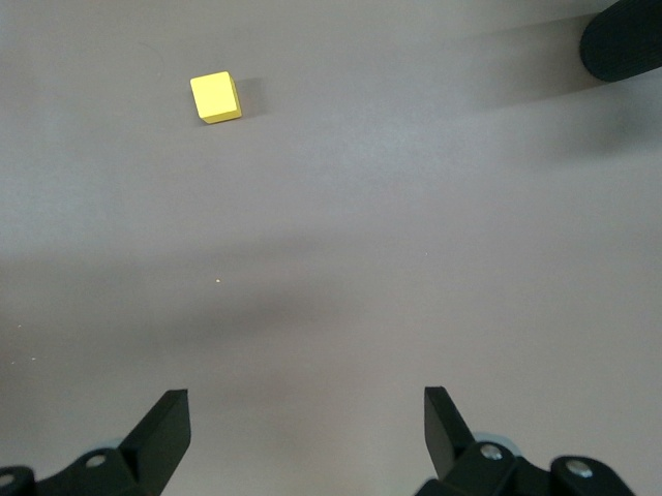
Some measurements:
What depth does the camera see the yellow block located at (214, 92) at? (in cm) Number only.
50.2
The yellow block located at (214, 92) less wide than 3 cm? (Y/N)
N
